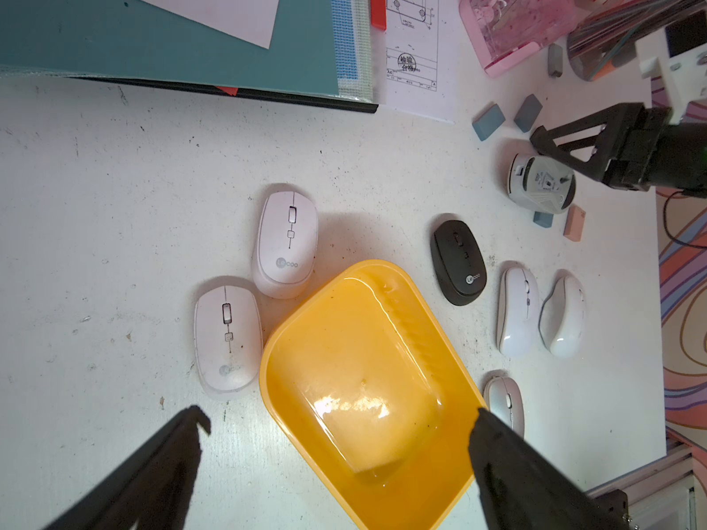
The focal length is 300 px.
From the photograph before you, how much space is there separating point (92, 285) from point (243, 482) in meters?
0.223

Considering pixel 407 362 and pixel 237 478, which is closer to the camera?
pixel 237 478

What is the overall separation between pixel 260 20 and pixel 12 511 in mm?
430

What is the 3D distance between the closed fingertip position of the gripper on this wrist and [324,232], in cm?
24.0

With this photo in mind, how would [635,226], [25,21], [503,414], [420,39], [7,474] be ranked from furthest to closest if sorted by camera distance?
[635,226]
[503,414]
[420,39]
[7,474]
[25,21]

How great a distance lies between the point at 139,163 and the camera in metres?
0.251

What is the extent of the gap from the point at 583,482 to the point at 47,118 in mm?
780

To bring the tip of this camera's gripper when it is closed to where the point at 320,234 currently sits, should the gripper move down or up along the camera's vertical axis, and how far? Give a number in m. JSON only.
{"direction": "up", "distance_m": 0.080}

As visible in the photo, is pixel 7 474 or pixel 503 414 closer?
pixel 7 474

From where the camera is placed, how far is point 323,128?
0.318m

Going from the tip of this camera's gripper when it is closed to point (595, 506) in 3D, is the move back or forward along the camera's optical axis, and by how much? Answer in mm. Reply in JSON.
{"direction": "back", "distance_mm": 32}

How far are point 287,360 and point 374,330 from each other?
0.333 ft

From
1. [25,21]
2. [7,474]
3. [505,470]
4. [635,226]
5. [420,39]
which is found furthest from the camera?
[635,226]

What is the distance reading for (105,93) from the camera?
0.240m

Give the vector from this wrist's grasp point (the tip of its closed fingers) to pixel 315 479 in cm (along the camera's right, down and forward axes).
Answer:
(-3.5, 16.6, 22.3)

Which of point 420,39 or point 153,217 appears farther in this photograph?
point 420,39

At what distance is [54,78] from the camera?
0.226 metres

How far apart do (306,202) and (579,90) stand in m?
0.482

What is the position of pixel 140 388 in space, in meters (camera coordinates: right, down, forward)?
(-0.191, 0.104, 0.253)

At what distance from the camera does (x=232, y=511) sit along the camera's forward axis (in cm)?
28.4

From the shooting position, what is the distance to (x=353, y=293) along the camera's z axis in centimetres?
33.1

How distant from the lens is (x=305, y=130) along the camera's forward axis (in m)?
0.311

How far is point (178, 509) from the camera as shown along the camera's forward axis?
82 mm

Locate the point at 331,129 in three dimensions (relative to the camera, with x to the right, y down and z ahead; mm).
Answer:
(-25, -140, 322)

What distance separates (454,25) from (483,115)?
112mm

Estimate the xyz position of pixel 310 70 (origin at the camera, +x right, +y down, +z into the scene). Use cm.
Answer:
(-4.0, -17.0, 27.1)

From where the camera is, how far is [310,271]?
295mm
